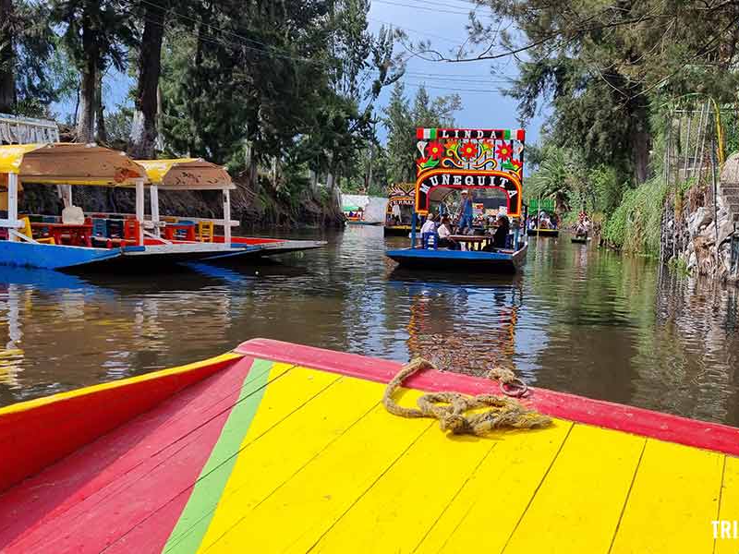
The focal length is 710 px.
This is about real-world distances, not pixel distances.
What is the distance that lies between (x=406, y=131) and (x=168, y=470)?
7142 centimetres

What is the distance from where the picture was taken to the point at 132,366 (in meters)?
7.12

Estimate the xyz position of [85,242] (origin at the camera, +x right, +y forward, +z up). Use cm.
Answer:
(-646, 1633, 79)

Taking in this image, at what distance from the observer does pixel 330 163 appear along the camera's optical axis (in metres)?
46.7

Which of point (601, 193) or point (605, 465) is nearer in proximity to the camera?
point (605, 465)

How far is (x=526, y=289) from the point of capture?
14.8 m

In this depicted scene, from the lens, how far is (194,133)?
34.6 metres

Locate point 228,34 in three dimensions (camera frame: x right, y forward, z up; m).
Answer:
(-5.86, 29.78, 10.09)

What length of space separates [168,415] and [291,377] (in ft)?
2.12

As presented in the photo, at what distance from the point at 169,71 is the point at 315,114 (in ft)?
27.2

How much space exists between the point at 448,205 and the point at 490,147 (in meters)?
28.0

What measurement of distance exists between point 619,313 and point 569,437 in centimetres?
940

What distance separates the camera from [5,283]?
12.9m

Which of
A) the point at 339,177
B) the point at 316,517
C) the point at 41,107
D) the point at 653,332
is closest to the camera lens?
the point at 316,517

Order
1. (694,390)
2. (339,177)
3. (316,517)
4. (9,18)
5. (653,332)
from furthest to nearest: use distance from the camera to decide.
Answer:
(339,177)
(9,18)
(653,332)
(694,390)
(316,517)

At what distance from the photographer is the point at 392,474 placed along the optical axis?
283 centimetres

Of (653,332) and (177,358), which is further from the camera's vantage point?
(653,332)

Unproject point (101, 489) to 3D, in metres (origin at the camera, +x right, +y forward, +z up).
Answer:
(-1.16, 3.11, -0.92)

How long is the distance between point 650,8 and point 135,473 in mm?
10421

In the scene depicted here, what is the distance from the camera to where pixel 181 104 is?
36.4m

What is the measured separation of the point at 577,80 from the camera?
101 feet

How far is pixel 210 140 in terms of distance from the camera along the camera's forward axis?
113 feet

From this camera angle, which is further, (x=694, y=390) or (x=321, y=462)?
(x=694, y=390)
